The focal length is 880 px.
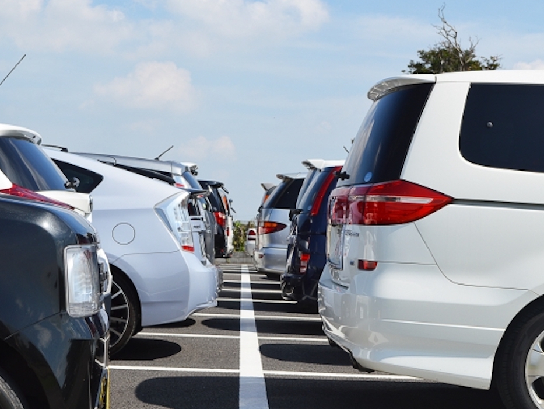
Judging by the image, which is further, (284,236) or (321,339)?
(284,236)

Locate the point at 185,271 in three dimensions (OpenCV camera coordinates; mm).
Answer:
(-680, 527, 6878)

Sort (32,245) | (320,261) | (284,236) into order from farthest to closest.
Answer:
(284,236) → (320,261) → (32,245)

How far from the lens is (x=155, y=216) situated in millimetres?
6905

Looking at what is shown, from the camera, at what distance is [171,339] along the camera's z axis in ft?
27.8

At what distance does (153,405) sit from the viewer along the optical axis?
17.7ft

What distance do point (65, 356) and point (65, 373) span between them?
2.4 inches

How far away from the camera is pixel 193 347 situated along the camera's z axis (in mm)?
7925

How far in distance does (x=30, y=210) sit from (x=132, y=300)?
11.9ft

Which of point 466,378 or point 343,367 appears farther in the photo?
point 343,367

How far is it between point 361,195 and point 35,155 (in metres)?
2.32

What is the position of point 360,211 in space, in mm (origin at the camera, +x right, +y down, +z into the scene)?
(480, 37, 4807)

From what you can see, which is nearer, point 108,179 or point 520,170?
point 520,170

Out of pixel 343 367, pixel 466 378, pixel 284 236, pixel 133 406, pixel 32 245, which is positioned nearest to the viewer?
pixel 32 245

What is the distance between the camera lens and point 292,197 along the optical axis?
1268 cm

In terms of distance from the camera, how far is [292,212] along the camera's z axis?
9.55 metres

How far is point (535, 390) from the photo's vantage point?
15.0ft

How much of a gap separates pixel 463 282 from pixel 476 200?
43cm

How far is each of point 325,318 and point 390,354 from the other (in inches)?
29.9

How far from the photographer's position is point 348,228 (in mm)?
4967

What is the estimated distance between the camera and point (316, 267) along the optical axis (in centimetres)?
846

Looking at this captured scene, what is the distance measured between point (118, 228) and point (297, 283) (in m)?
2.33

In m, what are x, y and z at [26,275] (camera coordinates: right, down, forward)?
(-0.88, 0.25, 3.15)
